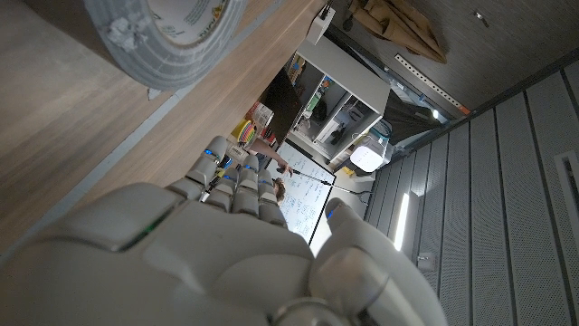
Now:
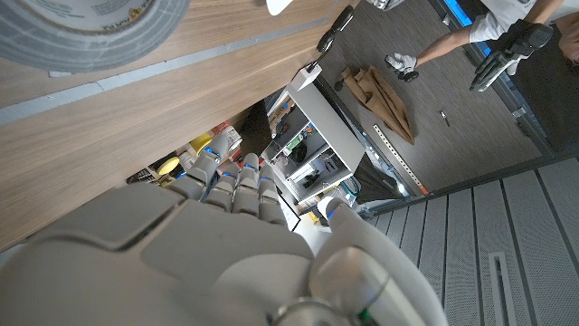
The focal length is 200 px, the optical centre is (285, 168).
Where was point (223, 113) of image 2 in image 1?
[255, 93]
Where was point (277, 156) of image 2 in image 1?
[298, 121]
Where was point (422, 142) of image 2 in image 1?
[456, 57]
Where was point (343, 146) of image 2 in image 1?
[365, 90]
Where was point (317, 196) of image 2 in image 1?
[349, 150]
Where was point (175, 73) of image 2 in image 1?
[222, 64]
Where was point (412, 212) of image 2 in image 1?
[454, 137]
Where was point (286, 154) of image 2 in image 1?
[307, 117]
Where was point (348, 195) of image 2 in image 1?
[381, 139]
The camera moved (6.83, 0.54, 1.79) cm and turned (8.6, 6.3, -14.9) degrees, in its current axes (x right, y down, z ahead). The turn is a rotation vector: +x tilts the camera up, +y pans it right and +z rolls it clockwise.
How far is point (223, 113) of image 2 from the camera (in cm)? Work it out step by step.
Same point in image 1: (255, 93)
Lens distortion: small, but non-square pixels can throw off triangulation
Depth: about 54.1 cm
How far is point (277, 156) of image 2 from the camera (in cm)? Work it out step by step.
Same point in image 1: (298, 121)
Lens distortion: small
With the camera's turn undone = (298, 121) rotated by (-8.6, -6.3, 14.9) degrees = (284, 154)
Shift in x = 284 - 277 = 7 px, too small to triangulate
Depth: about 228.1 cm
